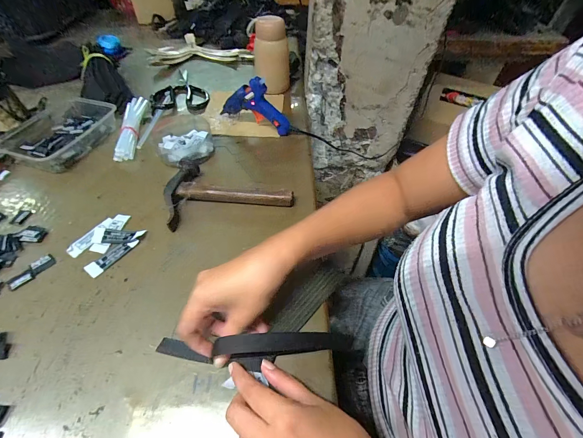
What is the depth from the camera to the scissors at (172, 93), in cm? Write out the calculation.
Edges: (150, 96), (209, 96)
Actual size parallel to the image plane ≈ 13.6 cm
Size in pixels = 209 - 150 = 59 px
Focal length ≈ 280 px
Depth = focal length * actual size / size in pixels = 280 * 13.6 / 59 = 64.5 cm
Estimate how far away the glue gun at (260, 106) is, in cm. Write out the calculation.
Edges: (224, 103), (292, 129)
Actual size parallel to the image plane ≈ 13.2 cm
Size in pixels = sqrt((292 - 224)^2 + (129 - 103)^2) = 73 px
Depth = focal length * actual size / size in pixels = 280 * 13.2 / 73 = 50.6 cm
